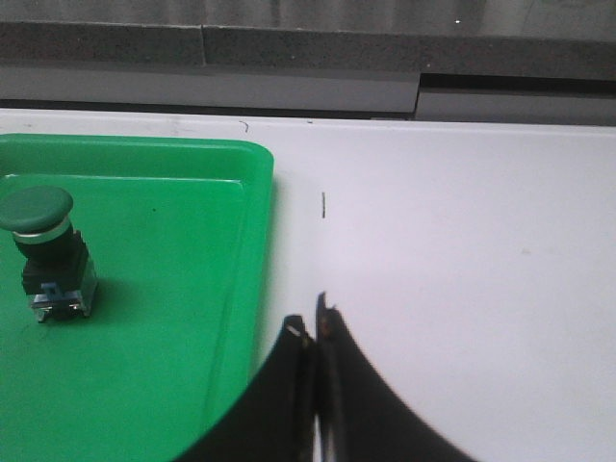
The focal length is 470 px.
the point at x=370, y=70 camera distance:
49 centimetres
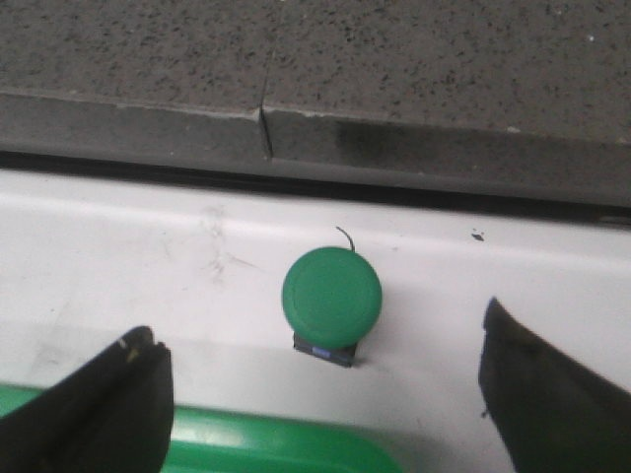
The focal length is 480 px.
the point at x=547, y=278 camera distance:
26 centimetres
